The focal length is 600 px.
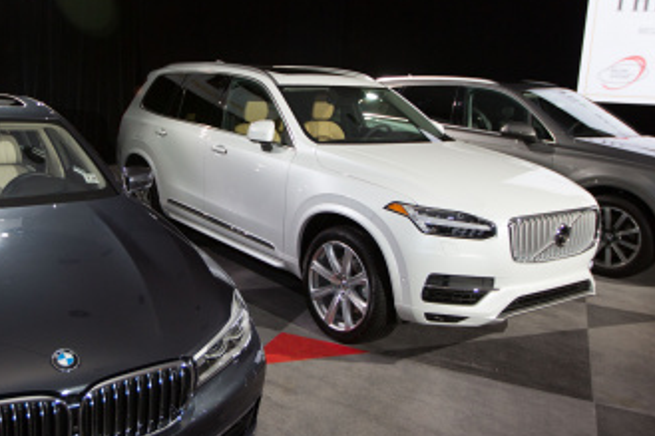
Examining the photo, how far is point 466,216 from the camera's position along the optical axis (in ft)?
10.1

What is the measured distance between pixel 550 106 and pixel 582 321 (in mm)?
1996

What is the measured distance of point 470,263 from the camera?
3010mm

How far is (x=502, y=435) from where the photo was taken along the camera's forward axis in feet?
9.02

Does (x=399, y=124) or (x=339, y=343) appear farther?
(x=399, y=124)

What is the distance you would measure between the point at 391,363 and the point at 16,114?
7.41ft

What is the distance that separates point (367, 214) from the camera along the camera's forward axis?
10.4 ft

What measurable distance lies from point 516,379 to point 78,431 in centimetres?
238

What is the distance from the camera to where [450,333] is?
372 centimetres

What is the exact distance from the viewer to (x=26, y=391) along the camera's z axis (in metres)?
1.42

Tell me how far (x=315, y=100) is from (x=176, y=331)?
8.21 feet

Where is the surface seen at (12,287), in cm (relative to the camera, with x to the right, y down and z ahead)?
(-97, 22, 173)

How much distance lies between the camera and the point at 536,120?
17.1 feet

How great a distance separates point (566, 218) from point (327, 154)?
1282mm

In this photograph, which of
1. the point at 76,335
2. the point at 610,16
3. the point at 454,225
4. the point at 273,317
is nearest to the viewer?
the point at 76,335

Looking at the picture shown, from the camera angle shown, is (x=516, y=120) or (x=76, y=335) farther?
(x=516, y=120)

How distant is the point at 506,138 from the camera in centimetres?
526

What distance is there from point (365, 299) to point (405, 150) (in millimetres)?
975

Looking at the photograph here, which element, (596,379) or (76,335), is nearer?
(76,335)

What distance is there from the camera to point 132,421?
1.59 m

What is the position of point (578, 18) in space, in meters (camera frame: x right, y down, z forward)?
(3.06, -2.51, 8.09)

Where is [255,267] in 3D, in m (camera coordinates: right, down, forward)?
(-0.56, 0.38, 4.56)

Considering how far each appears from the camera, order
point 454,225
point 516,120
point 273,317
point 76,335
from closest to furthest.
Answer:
point 76,335
point 454,225
point 273,317
point 516,120
